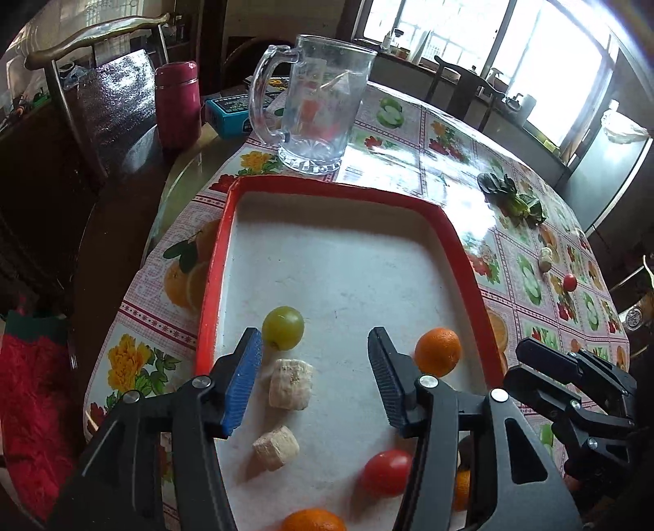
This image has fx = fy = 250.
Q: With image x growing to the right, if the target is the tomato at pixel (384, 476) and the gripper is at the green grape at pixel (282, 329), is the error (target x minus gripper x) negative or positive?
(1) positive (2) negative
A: (1) positive
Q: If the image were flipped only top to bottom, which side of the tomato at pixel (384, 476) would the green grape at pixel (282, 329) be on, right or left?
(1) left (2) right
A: (1) left
